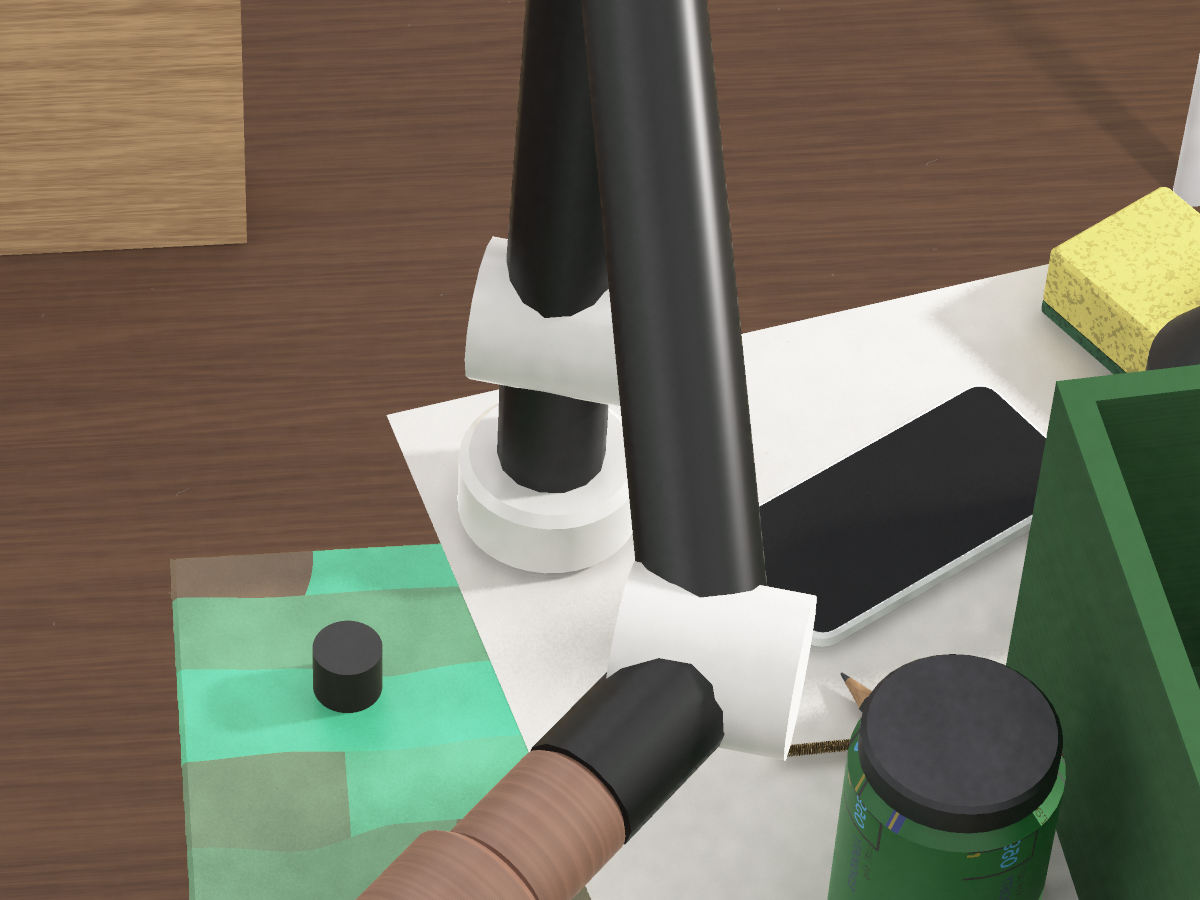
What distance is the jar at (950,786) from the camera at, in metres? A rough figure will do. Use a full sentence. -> The distance between the lens and the jar at (950,786) is 1.5 m.
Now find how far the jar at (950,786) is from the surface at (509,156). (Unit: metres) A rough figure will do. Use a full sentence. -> The surface at (509,156) and the jar at (950,786) are 1.7 m apart.
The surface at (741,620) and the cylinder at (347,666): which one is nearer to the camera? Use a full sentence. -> Checking the surface at (741,620) against the cylinder at (347,666), the one with less depth is the surface at (741,620).
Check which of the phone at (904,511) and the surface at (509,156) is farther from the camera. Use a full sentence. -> Between the phone at (904,511) and the surface at (509,156), the object deeper in the scene is the surface at (509,156).
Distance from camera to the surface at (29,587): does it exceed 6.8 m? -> no
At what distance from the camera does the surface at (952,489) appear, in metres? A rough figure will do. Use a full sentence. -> The scene depth at the surface at (952,489) is 1.8 m.
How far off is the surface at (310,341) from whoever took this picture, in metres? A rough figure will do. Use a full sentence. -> As far as I can tell, the surface at (310,341) is 3.1 m from the camera.
